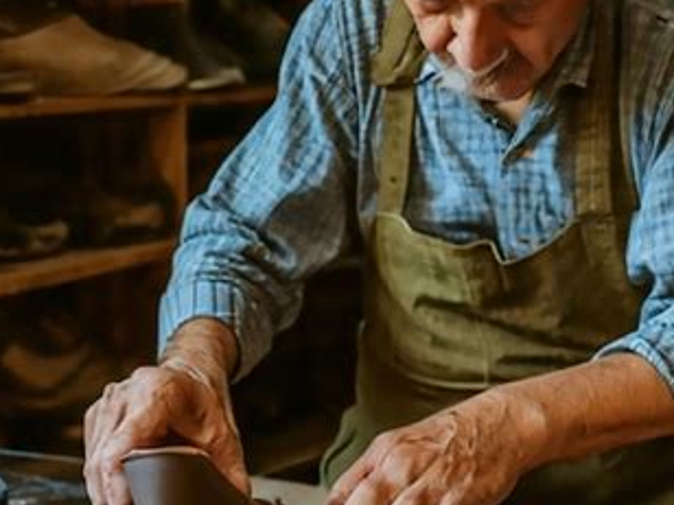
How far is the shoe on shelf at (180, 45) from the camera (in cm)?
227.1
